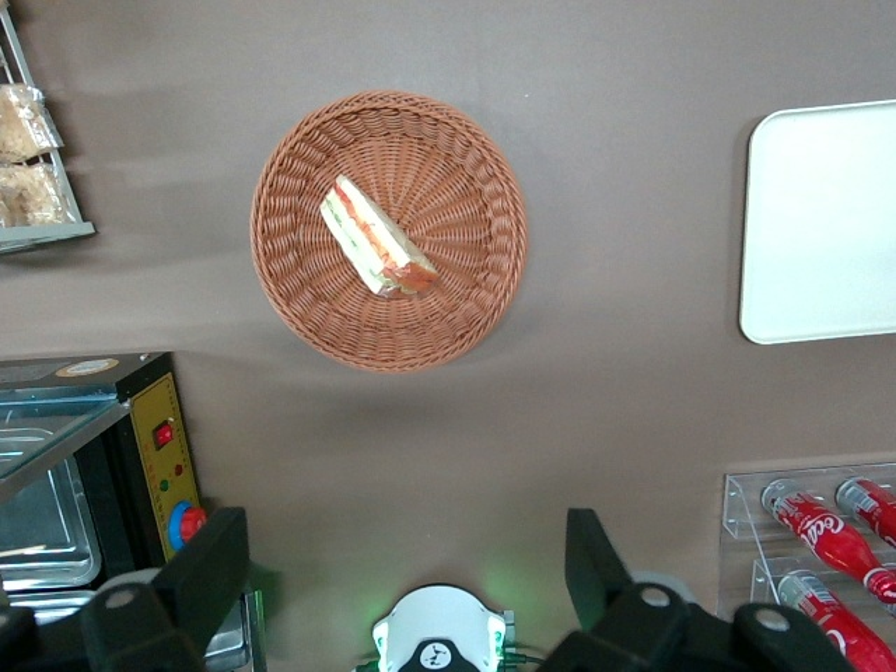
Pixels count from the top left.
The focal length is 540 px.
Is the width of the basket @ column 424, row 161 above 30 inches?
no
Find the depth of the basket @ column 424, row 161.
roughly 23.3 inches
